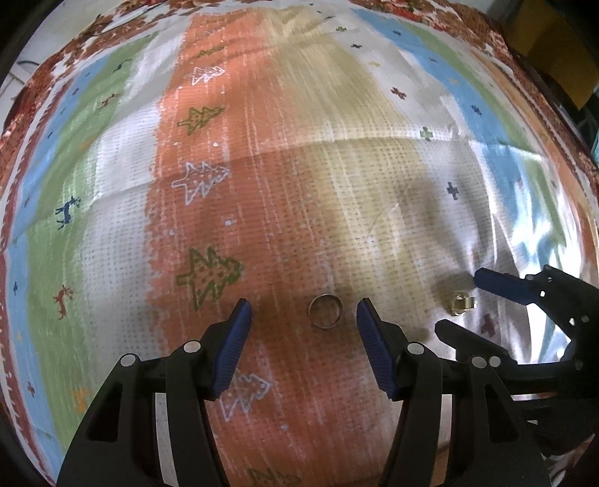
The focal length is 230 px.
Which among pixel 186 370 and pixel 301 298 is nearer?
pixel 186 370

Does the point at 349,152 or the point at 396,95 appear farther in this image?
the point at 396,95

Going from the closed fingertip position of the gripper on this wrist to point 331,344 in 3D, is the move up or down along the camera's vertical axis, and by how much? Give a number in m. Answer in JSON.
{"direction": "down", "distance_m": 0.019}

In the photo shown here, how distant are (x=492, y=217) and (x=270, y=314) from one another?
19.9cm

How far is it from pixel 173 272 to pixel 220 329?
57 mm

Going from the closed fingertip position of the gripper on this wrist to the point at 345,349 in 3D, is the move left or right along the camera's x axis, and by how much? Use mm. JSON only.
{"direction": "right", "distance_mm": 24}

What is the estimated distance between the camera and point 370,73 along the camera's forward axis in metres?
0.186

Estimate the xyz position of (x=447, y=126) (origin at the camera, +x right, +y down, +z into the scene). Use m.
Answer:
(0.143, -0.120, 0.174)

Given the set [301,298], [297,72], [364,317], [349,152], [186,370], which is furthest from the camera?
[297,72]

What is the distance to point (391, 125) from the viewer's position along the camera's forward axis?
164mm

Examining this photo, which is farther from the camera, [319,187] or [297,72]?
[297,72]

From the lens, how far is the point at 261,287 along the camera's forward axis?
0.125m

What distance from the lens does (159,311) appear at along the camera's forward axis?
0.113 metres

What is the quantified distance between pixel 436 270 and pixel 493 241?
77 millimetres

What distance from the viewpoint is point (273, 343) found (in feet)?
0.387

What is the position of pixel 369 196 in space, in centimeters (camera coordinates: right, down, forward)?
(4.3, -3.4, 14.6)

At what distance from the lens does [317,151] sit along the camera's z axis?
15.1 cm

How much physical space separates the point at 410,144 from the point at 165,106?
22.0cm

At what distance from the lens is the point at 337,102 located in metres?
0.167

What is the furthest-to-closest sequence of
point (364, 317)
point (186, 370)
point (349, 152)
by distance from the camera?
point (349, 152)
point (364, 317)
point (186, 370)

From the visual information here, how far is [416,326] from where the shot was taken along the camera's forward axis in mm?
126

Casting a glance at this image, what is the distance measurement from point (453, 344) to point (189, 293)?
0.156m

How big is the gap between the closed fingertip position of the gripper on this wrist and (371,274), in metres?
0.045

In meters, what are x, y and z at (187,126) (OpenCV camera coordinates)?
(-0.094, -0.098, 0.151)

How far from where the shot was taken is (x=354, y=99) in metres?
0.170

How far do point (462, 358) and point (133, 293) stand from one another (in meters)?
0.198

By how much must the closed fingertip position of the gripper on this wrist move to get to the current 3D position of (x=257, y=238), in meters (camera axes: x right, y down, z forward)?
(-0.027, -0.040, 0.002)
